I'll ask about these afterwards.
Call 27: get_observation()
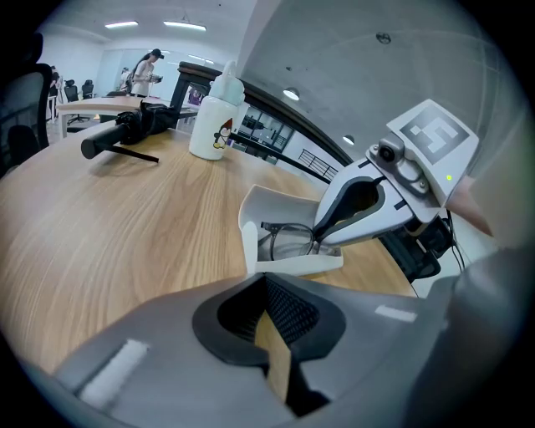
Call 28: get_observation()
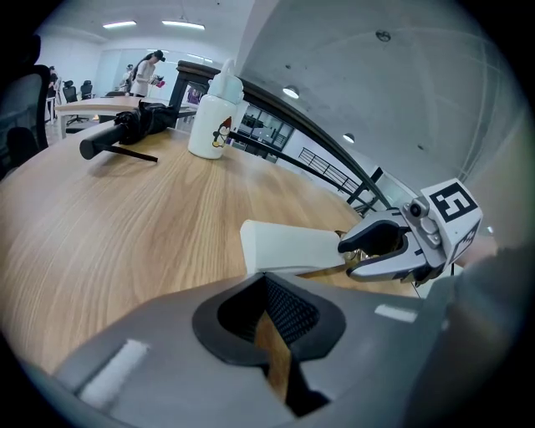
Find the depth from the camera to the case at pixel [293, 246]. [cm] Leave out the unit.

14.4

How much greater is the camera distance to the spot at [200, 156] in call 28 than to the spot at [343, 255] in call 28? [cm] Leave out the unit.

6.8

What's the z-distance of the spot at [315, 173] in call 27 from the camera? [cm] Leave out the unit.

82.7

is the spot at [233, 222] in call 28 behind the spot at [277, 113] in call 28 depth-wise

No.

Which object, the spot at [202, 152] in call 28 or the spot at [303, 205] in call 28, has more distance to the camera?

spot at [303, 205] in call 28

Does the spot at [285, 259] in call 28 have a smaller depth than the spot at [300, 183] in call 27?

Yes.

